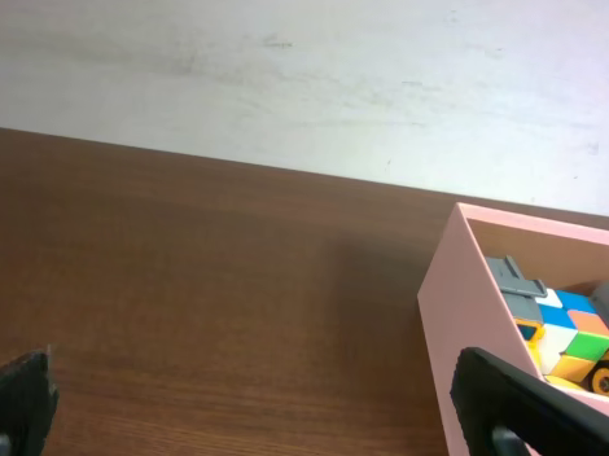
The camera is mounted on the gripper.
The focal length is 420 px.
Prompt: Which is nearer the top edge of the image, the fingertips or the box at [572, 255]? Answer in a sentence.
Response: The box at [572, 255] is nearer the top of the image than the fingertips.

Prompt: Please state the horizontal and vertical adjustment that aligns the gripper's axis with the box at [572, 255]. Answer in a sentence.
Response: You'd move 26.1 centimeters right and 10.4 centimeters down.

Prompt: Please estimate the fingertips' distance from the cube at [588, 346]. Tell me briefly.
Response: Estimated at 32.7 centimeters.

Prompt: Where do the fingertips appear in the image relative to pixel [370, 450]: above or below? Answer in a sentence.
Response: The fingertips appear above pixel [370, 450] in the image.

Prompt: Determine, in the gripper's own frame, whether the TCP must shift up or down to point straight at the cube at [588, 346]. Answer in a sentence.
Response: It's down.

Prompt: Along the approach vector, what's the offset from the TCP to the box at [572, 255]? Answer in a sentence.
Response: The box is 22.9 centimeters ahead.

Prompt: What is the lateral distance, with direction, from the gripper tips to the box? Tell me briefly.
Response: 26.1 centimeters right, roughly.

